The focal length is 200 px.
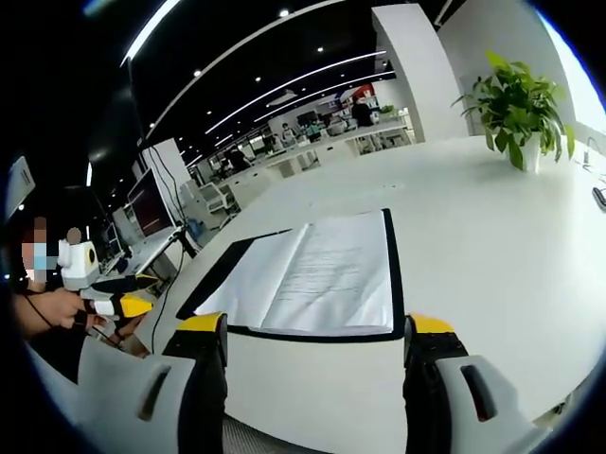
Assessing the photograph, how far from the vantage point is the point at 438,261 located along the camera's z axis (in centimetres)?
25.6

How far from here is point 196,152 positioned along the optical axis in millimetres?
4750

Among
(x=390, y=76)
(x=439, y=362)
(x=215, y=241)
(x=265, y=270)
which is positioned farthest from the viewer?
(x=390, y=76)

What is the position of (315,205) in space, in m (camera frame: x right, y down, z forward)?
(0.014, -0.082, 0.639)

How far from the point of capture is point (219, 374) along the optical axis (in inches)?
3.43

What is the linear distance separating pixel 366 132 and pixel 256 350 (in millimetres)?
2564

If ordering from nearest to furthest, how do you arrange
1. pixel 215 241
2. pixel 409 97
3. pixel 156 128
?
pixel 215 241
pixel 409 97
pixel 156 128

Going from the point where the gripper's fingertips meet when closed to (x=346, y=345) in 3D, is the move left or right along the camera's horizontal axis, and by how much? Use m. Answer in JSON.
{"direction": "right", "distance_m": 0.038}

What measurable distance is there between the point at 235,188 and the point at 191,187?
125.4cm

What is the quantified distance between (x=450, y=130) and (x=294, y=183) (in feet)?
8.250

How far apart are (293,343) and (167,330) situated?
34.2cm

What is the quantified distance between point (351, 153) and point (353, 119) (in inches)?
88.97

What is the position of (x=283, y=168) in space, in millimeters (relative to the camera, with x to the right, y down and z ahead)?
(-459, -1033, 3179)

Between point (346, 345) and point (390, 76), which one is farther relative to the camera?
point (390, 76)

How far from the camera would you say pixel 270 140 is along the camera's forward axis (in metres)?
5.269

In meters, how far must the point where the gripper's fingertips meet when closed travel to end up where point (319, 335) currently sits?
0.130

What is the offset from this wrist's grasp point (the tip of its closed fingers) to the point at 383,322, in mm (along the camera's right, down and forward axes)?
(80, 44, 78)

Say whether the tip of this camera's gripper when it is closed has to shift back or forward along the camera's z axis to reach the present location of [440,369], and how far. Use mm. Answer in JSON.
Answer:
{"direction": "back", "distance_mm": 59}

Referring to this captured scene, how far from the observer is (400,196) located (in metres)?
0.478

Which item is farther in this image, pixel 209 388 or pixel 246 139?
pixel 246 139

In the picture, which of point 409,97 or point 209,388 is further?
point 409,97

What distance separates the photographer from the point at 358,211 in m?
0.492

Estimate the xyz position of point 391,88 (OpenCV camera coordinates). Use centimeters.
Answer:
(257.4, -458.6, 482.1)

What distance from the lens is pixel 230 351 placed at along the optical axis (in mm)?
252

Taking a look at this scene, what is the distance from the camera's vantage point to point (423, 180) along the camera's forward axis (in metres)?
0.510

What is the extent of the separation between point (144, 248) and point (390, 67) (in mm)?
7353

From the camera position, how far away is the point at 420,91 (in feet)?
6.024
